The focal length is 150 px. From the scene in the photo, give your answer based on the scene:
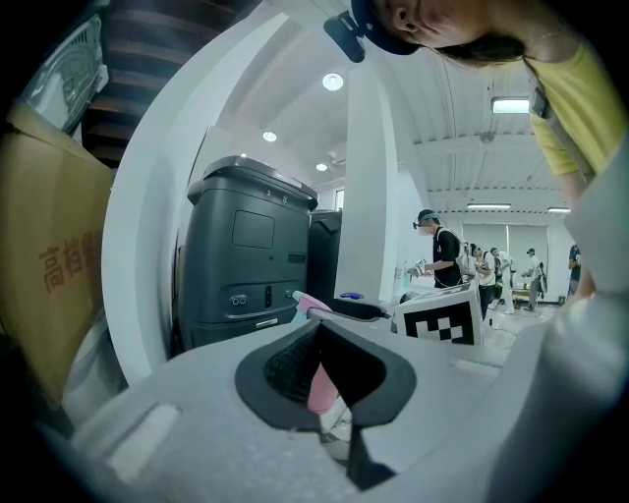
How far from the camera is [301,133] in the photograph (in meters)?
4.68

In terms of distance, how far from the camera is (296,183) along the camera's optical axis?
1.814 feet

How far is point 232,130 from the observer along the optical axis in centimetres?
404.4

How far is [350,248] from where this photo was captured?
71.3 cm

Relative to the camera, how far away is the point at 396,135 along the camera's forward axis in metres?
1.49

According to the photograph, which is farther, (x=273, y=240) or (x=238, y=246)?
(x=273, y=240)

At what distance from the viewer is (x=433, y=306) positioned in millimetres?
89

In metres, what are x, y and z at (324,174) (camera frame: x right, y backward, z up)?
(0.388, -6.635, 3.597)

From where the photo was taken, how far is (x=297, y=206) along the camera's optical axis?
2.140ft

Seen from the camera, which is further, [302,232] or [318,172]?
[318,172]

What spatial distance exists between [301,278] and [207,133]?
5.419 feet

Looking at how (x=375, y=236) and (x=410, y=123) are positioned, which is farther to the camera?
(x=410, y=123)

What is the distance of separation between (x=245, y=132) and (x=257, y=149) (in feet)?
2.67

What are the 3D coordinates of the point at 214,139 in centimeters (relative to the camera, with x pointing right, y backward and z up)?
(-100.6, -109.6, 108.5)

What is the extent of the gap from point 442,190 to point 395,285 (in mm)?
3559

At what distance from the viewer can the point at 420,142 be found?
1.73 metres

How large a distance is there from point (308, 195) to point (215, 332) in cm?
64.9
